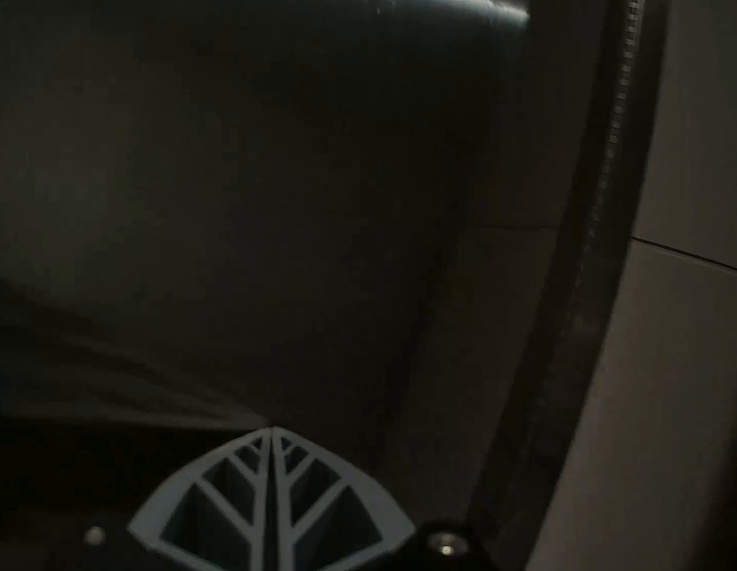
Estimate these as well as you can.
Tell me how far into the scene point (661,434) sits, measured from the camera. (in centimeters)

~38.1 centimeters

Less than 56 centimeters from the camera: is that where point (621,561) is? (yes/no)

yes

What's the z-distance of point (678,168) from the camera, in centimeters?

~40.4 centimeters

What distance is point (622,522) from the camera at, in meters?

~0.376 meters

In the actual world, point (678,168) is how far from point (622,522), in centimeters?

~28.0 centimeters

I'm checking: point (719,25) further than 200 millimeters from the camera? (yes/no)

yes

